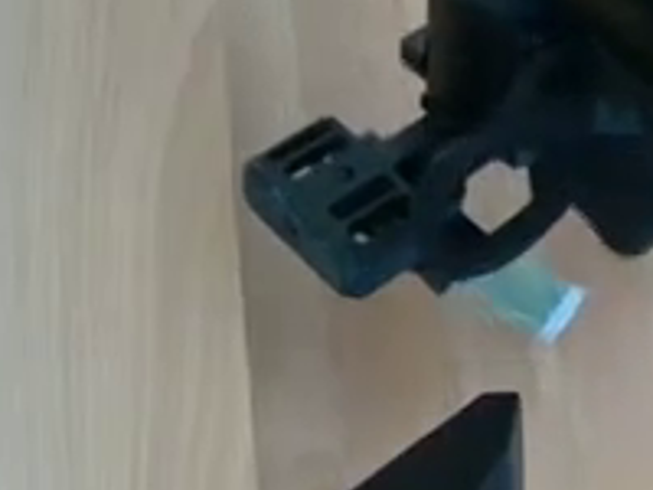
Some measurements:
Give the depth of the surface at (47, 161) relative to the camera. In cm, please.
40.3 centimetres.
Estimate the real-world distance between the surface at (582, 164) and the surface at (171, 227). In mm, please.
154 millimetres.
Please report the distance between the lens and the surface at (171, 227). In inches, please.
15.7 inches.
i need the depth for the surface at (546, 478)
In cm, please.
43.0 centimetres.
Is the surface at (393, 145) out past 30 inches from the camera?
Nope.
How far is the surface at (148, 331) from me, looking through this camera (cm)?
38.7 centimetres.
